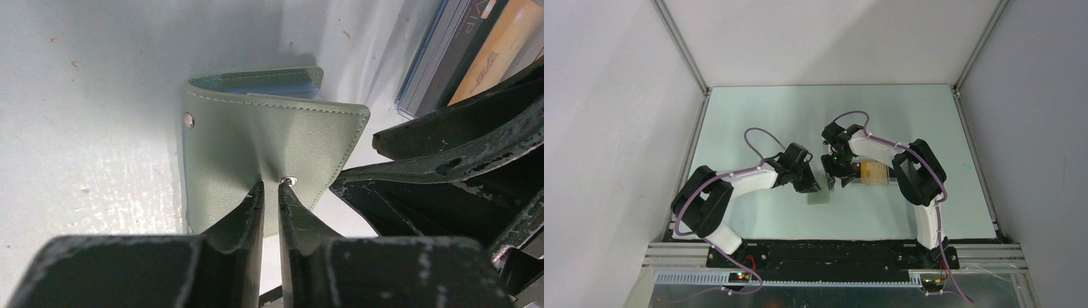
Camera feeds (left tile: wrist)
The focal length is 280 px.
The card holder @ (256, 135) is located 3.8cm from the end effector's fingertips.
